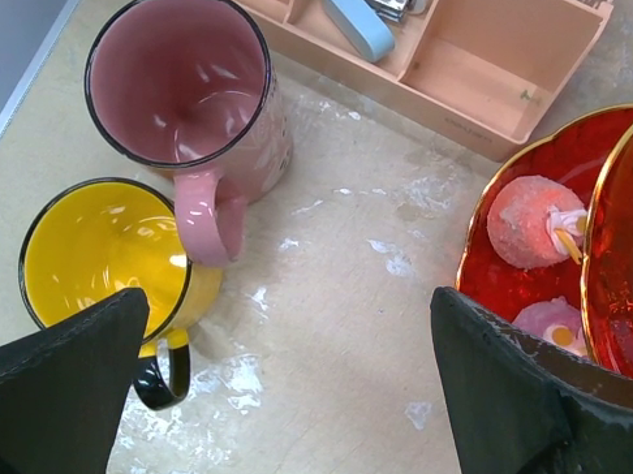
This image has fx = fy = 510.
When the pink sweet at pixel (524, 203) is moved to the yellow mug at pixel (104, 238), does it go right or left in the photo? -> left
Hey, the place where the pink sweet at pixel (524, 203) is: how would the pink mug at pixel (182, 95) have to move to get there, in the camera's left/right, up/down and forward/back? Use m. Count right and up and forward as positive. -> (0.202, -0.068, -0.025)
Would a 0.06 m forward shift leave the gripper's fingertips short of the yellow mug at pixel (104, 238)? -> Yes
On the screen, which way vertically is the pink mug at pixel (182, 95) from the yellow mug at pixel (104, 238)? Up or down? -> up
